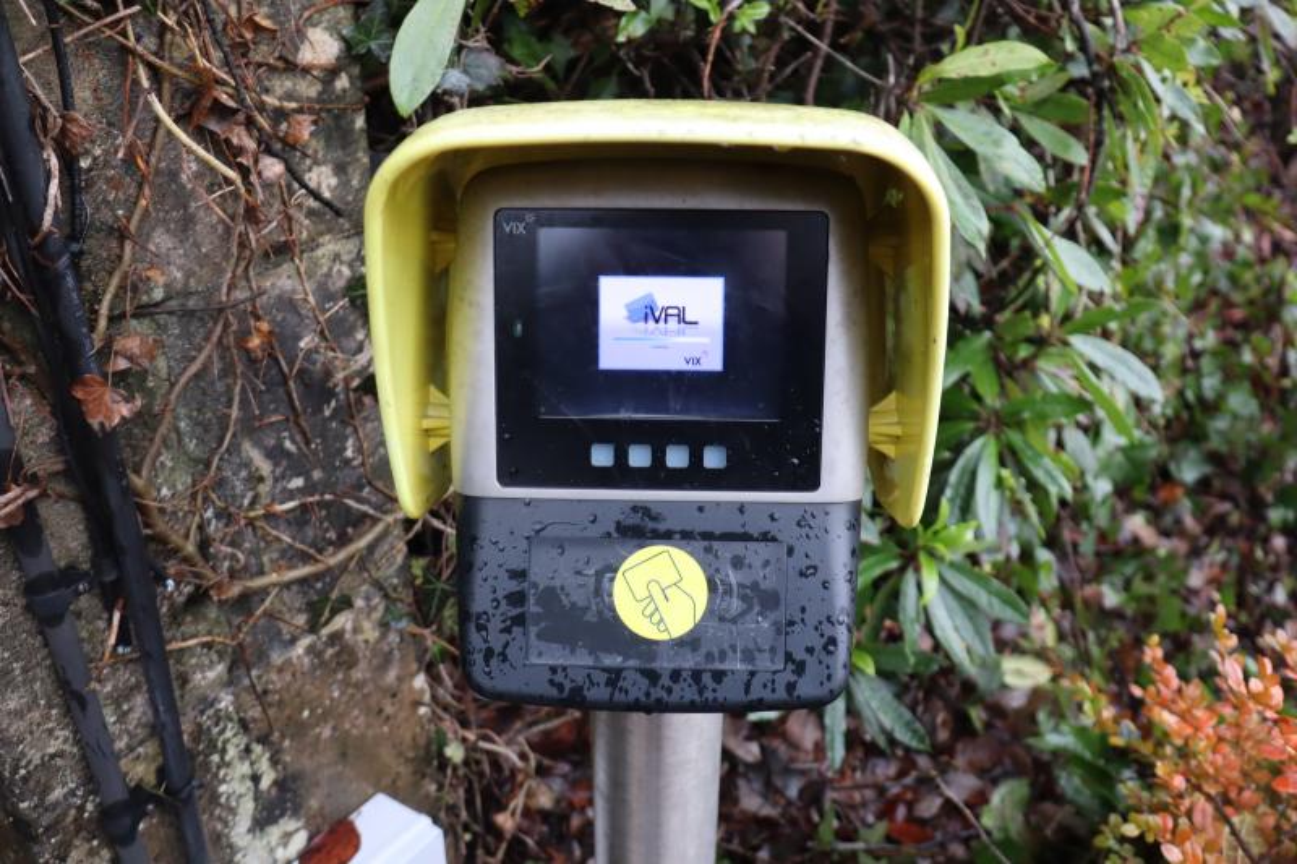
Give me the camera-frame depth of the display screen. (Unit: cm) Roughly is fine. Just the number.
70

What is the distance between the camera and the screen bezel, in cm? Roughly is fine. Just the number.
71

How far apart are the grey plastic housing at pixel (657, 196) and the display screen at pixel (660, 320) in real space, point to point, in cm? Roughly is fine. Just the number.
6

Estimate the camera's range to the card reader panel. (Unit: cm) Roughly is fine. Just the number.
69

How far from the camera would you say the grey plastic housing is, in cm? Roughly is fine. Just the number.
68

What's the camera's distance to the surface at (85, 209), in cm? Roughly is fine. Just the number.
75

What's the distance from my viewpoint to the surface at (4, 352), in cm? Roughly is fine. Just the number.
74

